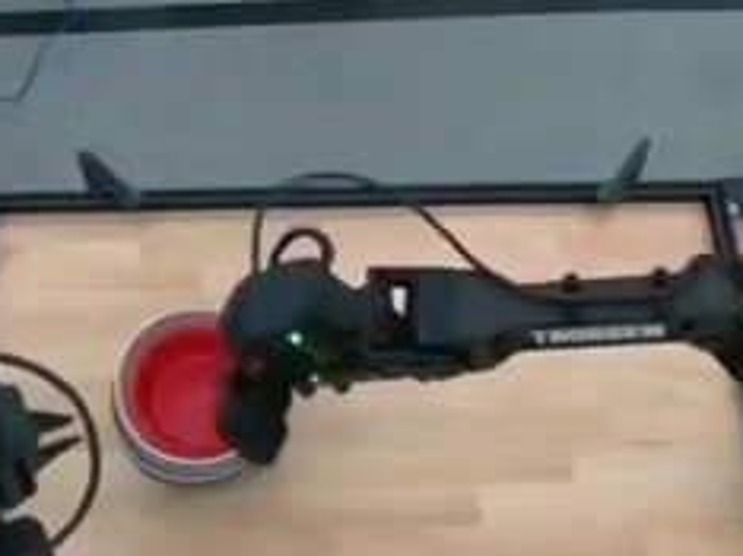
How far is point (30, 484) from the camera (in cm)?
68.3
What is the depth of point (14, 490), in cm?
67.4
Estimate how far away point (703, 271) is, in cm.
69.4
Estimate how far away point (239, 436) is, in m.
0.802
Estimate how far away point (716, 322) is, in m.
0.679
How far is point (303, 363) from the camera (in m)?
0.806
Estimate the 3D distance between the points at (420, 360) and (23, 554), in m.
0.296
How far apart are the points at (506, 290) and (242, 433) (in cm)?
23.6
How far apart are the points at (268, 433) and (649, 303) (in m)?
0.314
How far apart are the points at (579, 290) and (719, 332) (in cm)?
9.7
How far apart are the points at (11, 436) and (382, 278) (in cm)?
29.2
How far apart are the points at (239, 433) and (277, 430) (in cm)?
3.9
